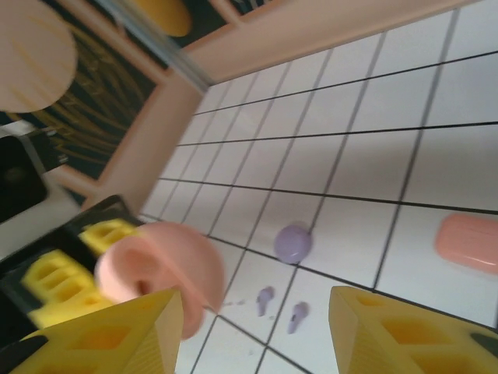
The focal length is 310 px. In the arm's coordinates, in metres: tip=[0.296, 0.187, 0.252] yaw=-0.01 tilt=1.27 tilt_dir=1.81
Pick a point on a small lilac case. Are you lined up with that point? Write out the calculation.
Small lilac case: pixel (292, 243)
Where the gripper would land if lowered straight down: below the picture
Gap right in the picture ≈ -0.109 m
Gap up in the picture ≈ 0.168 m
Picture right, in the arm's axes = (cos(yaw), sin(yaw)) = (cos(-0.01), sin(-0.01)) = (1.000, -0.010)
Picture up, in the arm's axes = (-sin(yaw), cos(yaw)) = (0.010, 1.000)
Move = gap right · picture right + gap up · picture up = -0.109 · (1.000, -0.010) + 0.168 · (0.010, 1.000) = (-0.107, 0.169) m
Target = tip + move = (0.296, 0.187) + (-0.107, 0.169) = (0.189, 0.356) m
Distance to move = √((-0.107)² + 0.169²) = 0.200 m
Lined up (within 0.02 m)? 0.200 ≥ 0.02, so no
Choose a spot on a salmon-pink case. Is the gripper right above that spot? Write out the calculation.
Salmon-pink case: pixel (467, 241)
Where the gripper would land if lowered straight down: below the picture
Gap right in the picture ≈ 0.060 m
Gap up in the picture ≈ 0.103 m
Picture right, in the arm's axes = (cos(yaw), sin(yaw)) = (cos(-0.01), sin(-0.01)) = (1.000, -0.010)
Picture up, in the arm's axes = (-sin(yaw), cos(yaw)) = (0.010, 1.000)
Move = gap right · picture right + gap up · picture up = 0.060 · (1.000, -0.010) + 0.103 · (0.010, 1.000) = (0.061, 0.102) m
Target = tip + move = (0.296, 0.187) + (0.061, 0.102) = (0.357, 0.289) m
Distance to move = √(0.061² + 0.102²) = 0.119 m
Lined up (within 0.02 m)? 0.119 ≥ 0.02, so no
